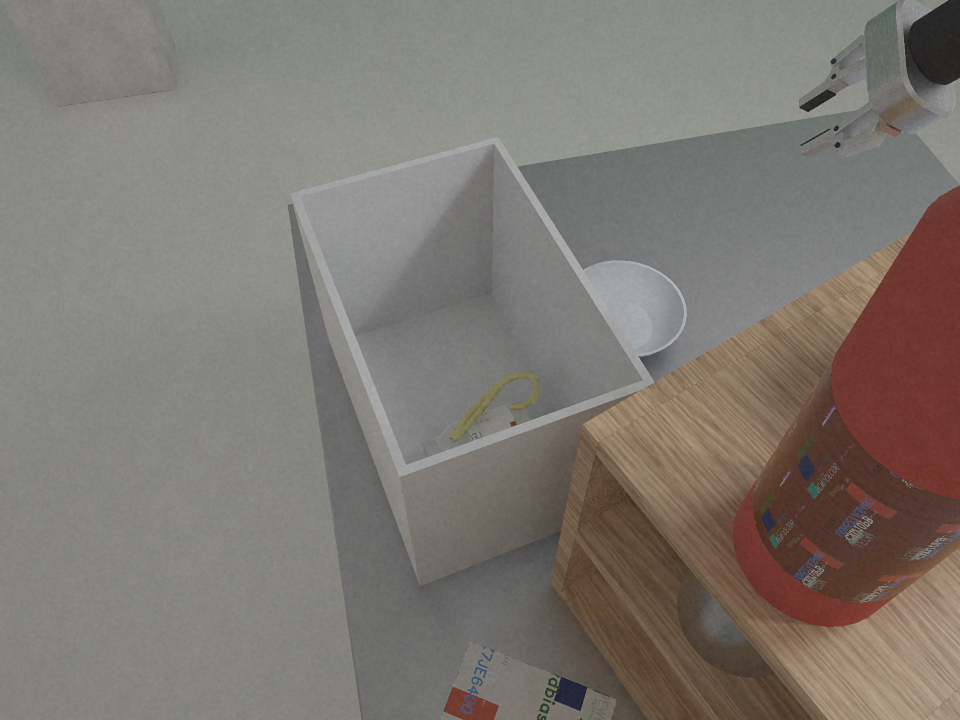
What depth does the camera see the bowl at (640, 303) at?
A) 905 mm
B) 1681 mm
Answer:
A)
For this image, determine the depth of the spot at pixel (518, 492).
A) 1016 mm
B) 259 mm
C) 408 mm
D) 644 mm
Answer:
D)
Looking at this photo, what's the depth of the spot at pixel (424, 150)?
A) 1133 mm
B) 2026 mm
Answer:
B)
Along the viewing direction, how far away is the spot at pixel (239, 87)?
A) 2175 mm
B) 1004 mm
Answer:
A)
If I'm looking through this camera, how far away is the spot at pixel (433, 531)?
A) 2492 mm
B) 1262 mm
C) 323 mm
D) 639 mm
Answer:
D)
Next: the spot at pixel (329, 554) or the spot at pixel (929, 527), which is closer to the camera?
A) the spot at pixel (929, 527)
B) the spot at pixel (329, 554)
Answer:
A)
